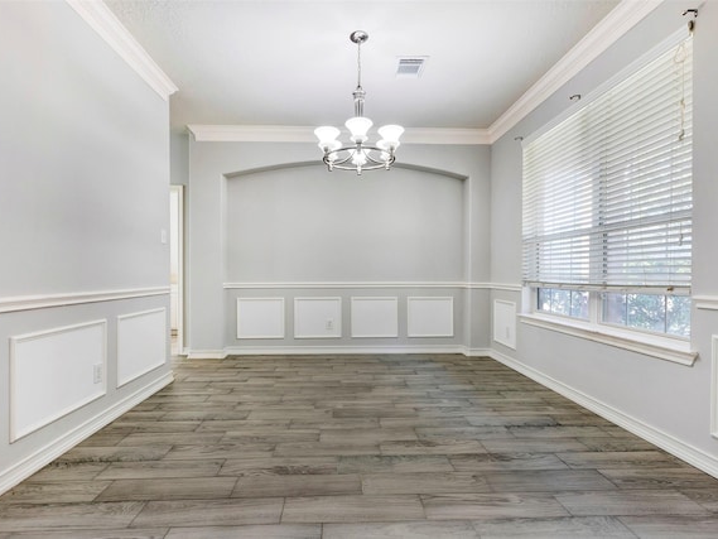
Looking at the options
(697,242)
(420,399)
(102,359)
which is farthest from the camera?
(420,399)

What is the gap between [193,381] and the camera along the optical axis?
348cm

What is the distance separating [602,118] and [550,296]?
1.63 metres

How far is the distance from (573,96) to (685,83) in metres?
0.96

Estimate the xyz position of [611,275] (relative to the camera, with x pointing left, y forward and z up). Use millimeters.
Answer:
(-1798, 2708, -45)

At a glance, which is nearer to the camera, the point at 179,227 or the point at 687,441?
the point at 687,441

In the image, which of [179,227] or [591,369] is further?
[179,227]

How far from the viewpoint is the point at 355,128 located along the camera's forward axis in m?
2.49

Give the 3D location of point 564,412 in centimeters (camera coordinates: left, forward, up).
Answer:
(-152, 280, -106)

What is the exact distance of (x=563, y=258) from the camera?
3.28m

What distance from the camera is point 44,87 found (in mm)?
1932

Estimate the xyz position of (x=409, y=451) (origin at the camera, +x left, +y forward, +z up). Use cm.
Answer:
(-29, 214, -105)

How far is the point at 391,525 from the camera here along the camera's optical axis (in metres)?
1.53

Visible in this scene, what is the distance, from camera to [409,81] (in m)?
3.30

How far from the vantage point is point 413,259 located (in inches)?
189

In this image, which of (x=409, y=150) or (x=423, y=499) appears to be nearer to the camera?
(x=423, y=499)

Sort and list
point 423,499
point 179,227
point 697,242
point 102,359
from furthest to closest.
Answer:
1. point 179,227
2. point 102,359
3. point 697,242
4. point 423,499

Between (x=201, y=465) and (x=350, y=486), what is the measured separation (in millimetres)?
827

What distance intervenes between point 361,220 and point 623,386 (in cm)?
315

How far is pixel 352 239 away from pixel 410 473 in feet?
10.5

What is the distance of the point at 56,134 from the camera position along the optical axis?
2.01 m

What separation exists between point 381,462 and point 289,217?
3.33 metres

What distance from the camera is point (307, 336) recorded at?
15.4ft
